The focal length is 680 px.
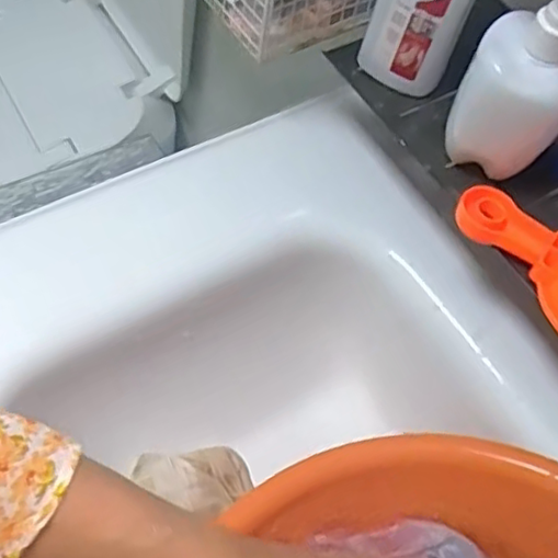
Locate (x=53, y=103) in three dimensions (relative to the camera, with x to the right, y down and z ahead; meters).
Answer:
(-0.427, -0.331, 1.242)

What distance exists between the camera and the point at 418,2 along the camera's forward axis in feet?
1.39

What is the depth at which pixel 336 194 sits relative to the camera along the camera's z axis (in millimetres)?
557

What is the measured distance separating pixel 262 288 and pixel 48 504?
0.27 m

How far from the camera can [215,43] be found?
3.125 feet

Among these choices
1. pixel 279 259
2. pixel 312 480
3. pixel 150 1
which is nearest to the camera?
pixel 312 480

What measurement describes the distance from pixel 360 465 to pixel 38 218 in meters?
0.28

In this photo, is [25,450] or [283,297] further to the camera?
[283,297]

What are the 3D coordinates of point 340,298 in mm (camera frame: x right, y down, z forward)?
(47, 15, 545)

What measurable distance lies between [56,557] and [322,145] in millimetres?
371

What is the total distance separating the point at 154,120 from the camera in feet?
3.49

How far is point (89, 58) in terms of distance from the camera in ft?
3.95

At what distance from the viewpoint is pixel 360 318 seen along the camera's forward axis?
55.3 centimetres

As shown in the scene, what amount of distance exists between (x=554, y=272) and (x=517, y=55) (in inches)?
5.00

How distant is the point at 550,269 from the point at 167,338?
0.26 metres

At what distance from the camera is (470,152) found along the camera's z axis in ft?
1.46

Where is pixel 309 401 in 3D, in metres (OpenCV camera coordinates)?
(0.024, 0.099, 0.572)

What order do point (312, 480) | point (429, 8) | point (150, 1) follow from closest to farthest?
point (429, 8)
point (312, 480)
point (150, 1)

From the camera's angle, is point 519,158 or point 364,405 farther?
point 364,405

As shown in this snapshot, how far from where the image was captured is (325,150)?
558 mm

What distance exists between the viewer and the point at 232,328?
0.53 m

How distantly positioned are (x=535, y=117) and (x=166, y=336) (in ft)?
0.92

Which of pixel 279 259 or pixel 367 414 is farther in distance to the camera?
pixel 367 414
